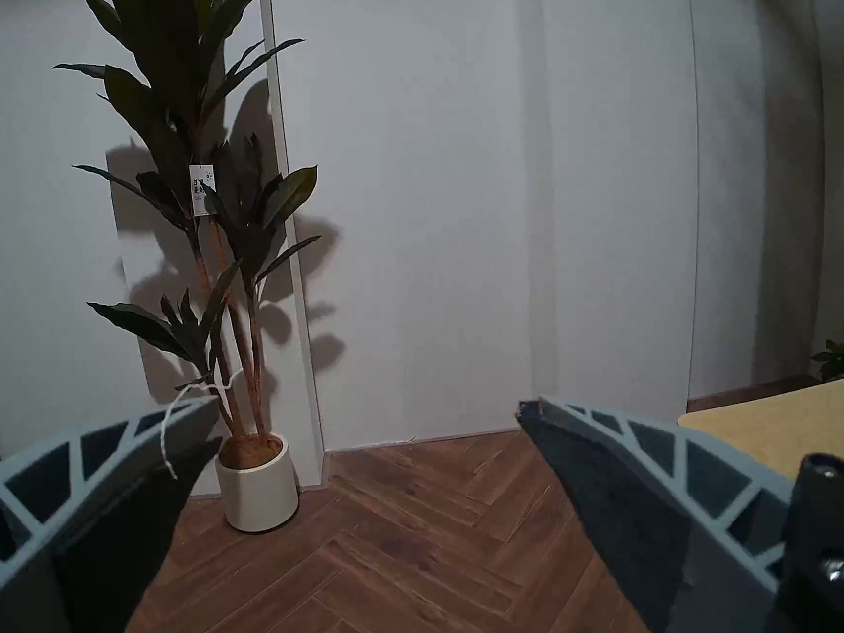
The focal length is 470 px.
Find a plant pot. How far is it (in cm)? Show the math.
Position in the image: (258, 497)
Edges: (221, 496), (295, 476)
Size in the image = sqrt((295 - 221)**2 + (496 - 476)**2) = 77 px
Actual size ~ 21.6 cm
Depth = focal length * actual size / size in the image = 470 * 21.6 / 77 = 131.8 cm
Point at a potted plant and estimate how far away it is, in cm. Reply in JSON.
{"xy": [171, 21], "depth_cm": 96.6}
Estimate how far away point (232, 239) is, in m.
1.260
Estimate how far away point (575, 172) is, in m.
1.394
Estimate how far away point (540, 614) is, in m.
0.965
